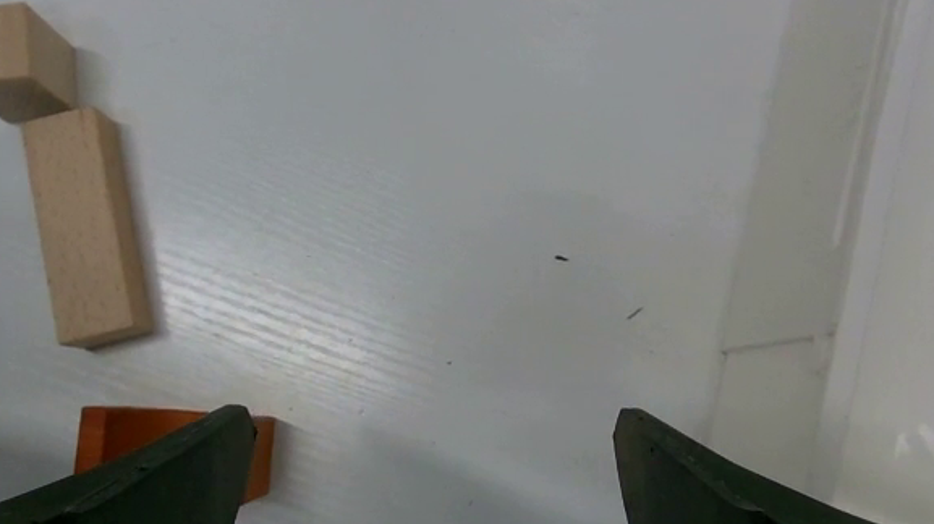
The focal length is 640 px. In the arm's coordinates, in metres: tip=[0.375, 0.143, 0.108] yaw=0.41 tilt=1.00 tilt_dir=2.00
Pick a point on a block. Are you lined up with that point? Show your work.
Block: at (12, 65)
Where the gripper would land if lowered straight down: (450, 422)
Error right in the picture ≈ -0.158 m
Error up in the picture ≈ 0.128 m
Picture right, in the arm's axes = (cos(yaw), sin(yaw)) = (cos(0.41), sin(0.41)) = (0.917, 0.399)
Picture up, in the arm's axes = (-sin(yaw), cos(yaw)) = (-0.399, 0.917)
Move = error right × picture right + error up × picture up = -0.158 × (0.917, 0.399) + 0.128 × (-0.399, 0.917) = (-0.196, 0.054) m
Goal = tip + move = (0.375, 0.143) + (-0.196, 0.054) = (0.179, 0.197) m
Distance to move = √((-0.196)² + 0.054²) = 0.203 m
Lined up (within 0.02 m)? 0.203 ≥ 0.02, so no
